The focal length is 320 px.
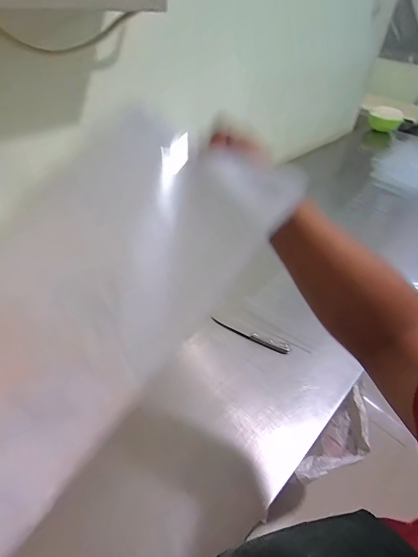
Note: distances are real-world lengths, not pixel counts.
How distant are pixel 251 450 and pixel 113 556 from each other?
0.275 m

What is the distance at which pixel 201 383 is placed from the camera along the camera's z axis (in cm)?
69.6

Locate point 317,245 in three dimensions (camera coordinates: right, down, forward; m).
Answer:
(0.124, -0.038, 0.366)

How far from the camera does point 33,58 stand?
636 mm

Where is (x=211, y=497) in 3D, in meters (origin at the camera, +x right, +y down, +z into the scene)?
(0.005, 0.378, 0.557)

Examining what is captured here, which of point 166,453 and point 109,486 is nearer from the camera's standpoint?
point 109,486

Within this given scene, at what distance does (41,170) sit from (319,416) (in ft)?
2.660

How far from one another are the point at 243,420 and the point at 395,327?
1.308ft

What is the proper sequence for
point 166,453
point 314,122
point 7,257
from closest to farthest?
point 166,453
point 7,257
point 314,122

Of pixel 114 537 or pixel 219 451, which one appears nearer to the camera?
pixel 114 537

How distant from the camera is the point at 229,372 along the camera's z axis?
71.7 cm

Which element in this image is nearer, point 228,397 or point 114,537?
point 114,537

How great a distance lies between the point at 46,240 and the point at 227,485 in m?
0.674

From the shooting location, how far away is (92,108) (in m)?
0.709

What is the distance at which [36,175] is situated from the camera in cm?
74.4

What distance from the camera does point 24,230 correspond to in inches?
30.56

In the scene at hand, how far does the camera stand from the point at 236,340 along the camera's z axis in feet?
2.545

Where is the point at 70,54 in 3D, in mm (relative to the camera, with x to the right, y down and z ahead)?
(-277, -449, 646)

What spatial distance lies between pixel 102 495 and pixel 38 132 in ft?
2.370

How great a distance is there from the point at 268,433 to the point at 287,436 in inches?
1.44

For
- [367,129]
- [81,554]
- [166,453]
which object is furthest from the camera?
[367,129]

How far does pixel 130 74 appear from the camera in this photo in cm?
67.9

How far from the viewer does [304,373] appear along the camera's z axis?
0.741 metres
